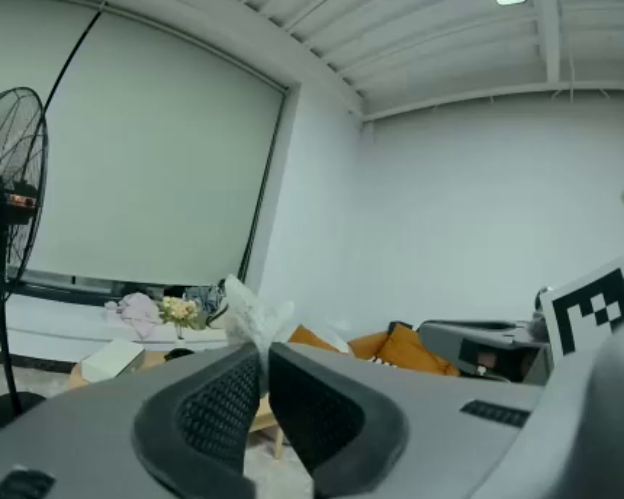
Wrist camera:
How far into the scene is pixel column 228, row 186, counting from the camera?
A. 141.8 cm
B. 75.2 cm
A
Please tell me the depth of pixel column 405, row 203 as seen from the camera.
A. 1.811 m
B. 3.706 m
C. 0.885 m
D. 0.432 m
A
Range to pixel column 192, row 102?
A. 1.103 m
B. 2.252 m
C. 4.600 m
A
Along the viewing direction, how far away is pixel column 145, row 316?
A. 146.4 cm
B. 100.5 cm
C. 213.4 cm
B
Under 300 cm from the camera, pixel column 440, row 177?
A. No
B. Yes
B
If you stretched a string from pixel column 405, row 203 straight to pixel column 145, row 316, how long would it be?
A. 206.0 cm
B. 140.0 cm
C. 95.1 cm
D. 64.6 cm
A
